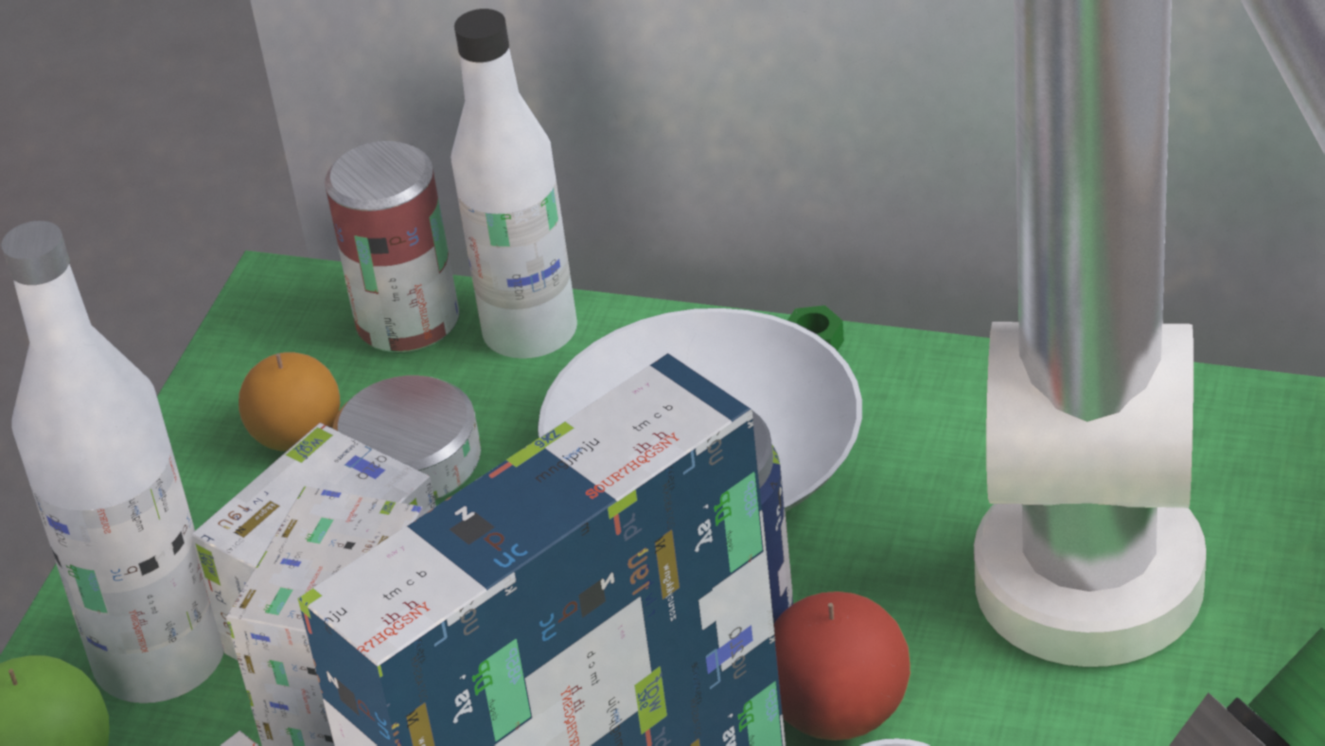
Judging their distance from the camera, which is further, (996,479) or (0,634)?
(0,634)

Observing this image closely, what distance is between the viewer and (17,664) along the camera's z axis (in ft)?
5.026

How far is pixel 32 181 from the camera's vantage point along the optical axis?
3260 mm

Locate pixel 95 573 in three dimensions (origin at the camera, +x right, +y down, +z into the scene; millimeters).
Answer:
(-302, 106, 1534)

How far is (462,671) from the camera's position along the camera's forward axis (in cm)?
123.5

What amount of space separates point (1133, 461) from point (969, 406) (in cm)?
25.7

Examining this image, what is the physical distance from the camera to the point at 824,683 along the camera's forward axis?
148.7 cm

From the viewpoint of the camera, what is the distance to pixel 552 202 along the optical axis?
5.676ft

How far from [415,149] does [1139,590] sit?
1.715 ft

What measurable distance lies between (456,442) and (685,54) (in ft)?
0.993

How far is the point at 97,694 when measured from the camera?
1.542 meters

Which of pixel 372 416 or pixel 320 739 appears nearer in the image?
pixel 320 739

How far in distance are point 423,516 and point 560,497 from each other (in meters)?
0.060

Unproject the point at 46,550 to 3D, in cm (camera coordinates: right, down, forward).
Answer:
(-59.9, 17.3, 280.7)

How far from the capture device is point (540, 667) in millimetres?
1272

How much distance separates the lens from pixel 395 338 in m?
1.791

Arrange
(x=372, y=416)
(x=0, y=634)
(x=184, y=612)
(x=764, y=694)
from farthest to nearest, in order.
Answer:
(x=0, y=634), (x=372, y=416), (x=184, y=612), (x=764, y=694)

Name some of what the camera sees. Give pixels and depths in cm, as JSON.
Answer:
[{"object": "bottle", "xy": [508, 201], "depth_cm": 170.7}]
